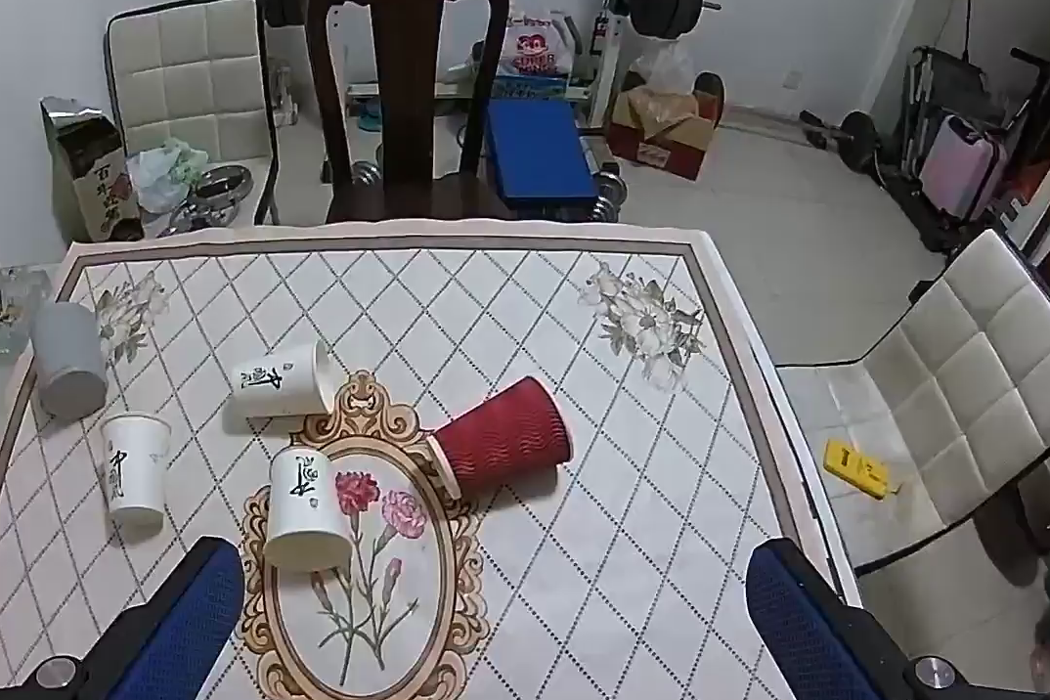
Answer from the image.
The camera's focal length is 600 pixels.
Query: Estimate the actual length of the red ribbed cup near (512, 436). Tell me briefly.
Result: Somewhere around 106 millimetres.
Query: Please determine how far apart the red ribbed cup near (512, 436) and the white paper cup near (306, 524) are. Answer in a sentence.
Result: It's about 186 millimetres.
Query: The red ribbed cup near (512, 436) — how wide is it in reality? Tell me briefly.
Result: Maybe 69 millimetres.
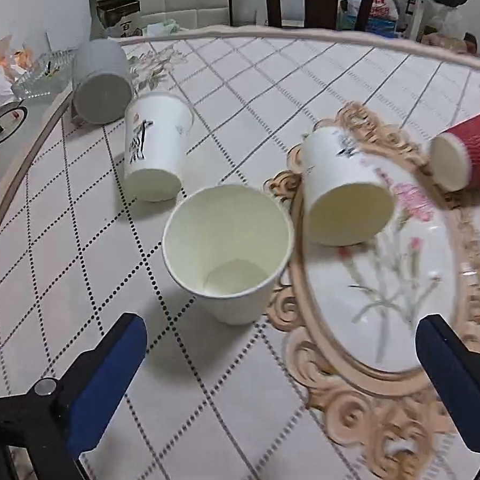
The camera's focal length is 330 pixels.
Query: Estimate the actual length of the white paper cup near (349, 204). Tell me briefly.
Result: Somewhere around 101 millimetres.
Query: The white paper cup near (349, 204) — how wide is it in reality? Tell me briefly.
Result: Maybe 61 millimetres.
